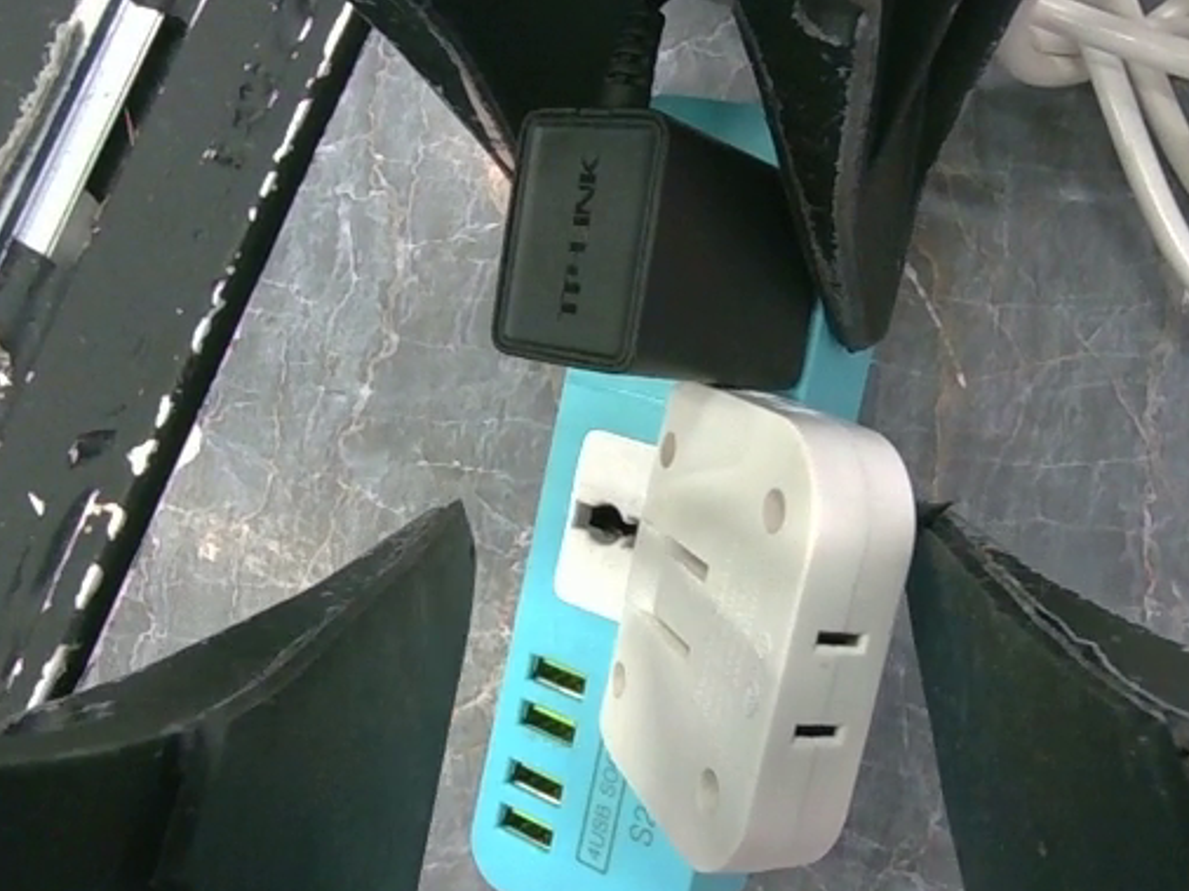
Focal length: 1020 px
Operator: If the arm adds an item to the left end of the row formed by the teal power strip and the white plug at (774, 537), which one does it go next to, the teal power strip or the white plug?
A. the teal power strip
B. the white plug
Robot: A.
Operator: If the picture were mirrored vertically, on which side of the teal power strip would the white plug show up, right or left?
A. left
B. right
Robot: B.
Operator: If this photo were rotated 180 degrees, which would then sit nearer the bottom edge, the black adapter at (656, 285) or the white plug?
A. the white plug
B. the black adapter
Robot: B.
